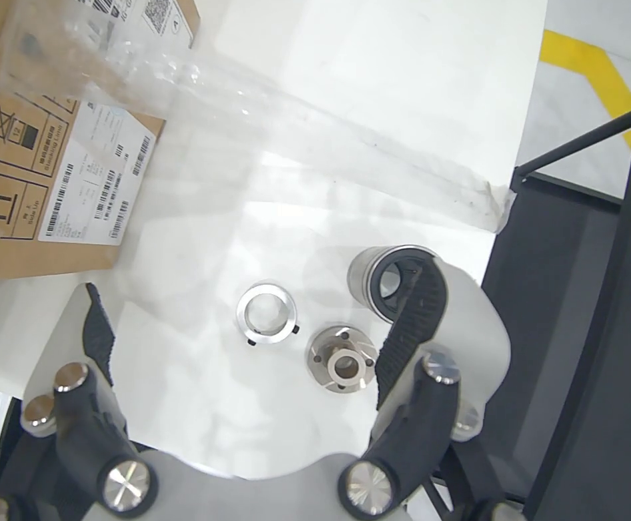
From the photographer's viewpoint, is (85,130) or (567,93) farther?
(567,93)

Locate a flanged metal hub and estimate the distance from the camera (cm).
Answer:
(342, 365), 27.1 cm

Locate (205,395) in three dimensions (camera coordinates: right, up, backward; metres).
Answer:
(-0.101, -0.123, -0.273)

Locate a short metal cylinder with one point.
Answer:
(388, 273)

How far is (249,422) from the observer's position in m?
0.28

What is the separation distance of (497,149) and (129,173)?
301 mm

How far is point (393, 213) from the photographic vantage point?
278 millimetres

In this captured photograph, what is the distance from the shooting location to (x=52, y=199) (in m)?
0.16

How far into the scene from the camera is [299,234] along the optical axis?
0.900 feet

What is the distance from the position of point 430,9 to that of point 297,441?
38.9cm

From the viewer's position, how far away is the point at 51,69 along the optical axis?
132 millimetres

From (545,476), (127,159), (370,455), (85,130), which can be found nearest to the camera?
(370,455)

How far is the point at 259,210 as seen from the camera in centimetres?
27.2

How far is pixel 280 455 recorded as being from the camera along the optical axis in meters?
0.28

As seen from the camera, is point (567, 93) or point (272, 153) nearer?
point (272, 153)

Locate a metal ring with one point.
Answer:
[267, 313]

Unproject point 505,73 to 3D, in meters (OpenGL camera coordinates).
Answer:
(0.156, 0.154, -0.278)

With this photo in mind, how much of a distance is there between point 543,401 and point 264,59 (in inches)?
40.05

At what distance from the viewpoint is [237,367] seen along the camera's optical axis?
27.4 cm

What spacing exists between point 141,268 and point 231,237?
0.09 meters
